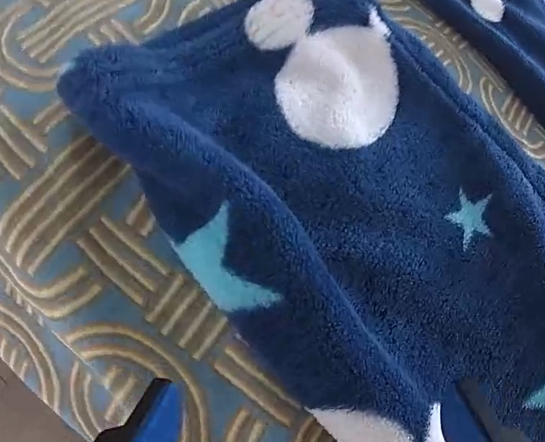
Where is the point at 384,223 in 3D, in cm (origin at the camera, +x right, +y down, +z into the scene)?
(4.1, 0.1, 16.3)

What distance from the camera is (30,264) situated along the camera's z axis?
132mm

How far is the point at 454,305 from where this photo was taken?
6.38 inches

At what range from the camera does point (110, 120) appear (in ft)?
0.407

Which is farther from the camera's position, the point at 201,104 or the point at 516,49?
the point at 516,49

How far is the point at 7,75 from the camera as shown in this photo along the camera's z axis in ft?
0.488

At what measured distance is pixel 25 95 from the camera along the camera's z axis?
0.486 feet

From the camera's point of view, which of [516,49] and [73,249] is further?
[516,49]

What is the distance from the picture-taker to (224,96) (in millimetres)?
163

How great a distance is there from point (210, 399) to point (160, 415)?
0.043 meters

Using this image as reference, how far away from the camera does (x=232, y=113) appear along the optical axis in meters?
0.162

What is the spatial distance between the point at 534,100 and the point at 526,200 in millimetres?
110

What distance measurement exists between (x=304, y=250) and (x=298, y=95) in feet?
0.230

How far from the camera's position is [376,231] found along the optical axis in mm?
161

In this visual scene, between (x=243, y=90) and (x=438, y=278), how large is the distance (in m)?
0.104

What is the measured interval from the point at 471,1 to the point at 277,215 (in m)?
0.227

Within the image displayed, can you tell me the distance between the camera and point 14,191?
136mm

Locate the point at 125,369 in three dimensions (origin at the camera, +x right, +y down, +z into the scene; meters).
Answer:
(-0.047, 0.045, 0.131)

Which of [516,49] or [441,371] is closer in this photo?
[441,371]

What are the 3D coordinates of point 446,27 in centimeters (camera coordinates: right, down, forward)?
(10.5, -12.5, 24.7)

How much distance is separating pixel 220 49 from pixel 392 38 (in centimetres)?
7.7
